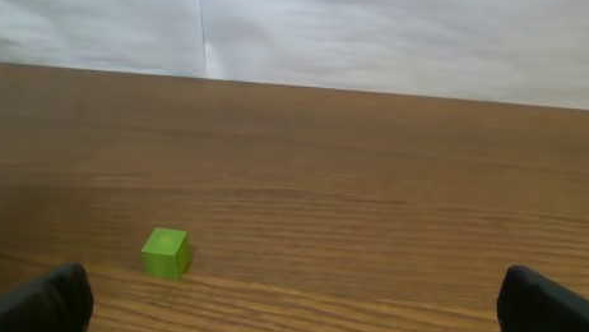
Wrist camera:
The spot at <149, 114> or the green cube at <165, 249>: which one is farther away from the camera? spot at <149, 114>
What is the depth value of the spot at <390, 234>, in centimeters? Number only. 36.5
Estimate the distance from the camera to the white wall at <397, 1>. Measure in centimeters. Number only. 55.8
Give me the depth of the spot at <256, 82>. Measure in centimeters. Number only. 64.4
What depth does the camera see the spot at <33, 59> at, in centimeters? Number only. 68.7
